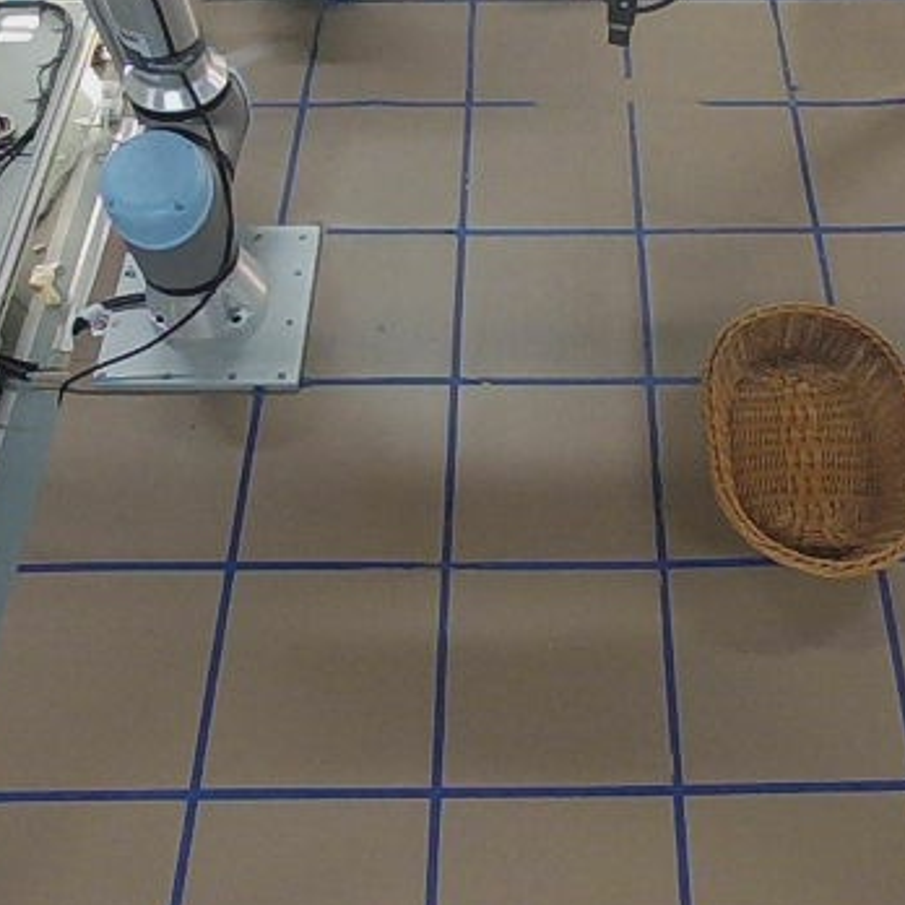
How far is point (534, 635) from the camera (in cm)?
102.8
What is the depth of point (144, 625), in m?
1.034
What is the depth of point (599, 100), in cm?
143.1
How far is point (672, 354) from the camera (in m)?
1.202
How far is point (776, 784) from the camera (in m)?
0.950
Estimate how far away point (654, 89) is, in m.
1.439
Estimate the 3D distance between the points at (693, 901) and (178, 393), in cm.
81.7
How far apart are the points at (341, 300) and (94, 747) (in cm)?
59.7
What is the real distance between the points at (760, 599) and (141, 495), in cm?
71.8
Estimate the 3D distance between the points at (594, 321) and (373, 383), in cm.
29.2
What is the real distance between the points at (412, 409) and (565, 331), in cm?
22.2
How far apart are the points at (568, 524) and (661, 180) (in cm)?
54.5
